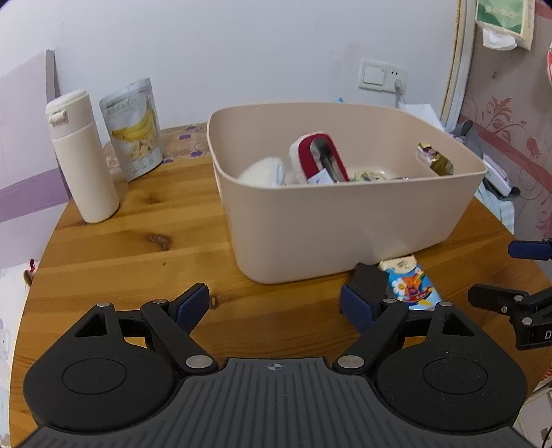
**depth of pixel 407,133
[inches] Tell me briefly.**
13.6 inches or so.

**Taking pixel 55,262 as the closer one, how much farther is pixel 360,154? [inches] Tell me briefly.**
About 5.5 inches.

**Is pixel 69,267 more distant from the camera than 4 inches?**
Yes.

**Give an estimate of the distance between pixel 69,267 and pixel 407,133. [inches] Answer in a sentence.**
It comes to 20.2 inches.

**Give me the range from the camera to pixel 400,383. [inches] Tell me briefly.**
Estimated at 1.9 inches.

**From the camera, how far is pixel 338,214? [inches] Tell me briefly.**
Somewhere near 7.0 inches.

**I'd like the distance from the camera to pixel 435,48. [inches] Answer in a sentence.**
Pixel 435,48 sits about 22.4 inches away.

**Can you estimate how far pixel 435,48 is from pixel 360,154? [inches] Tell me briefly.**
About 25.2 inches, straight-line.

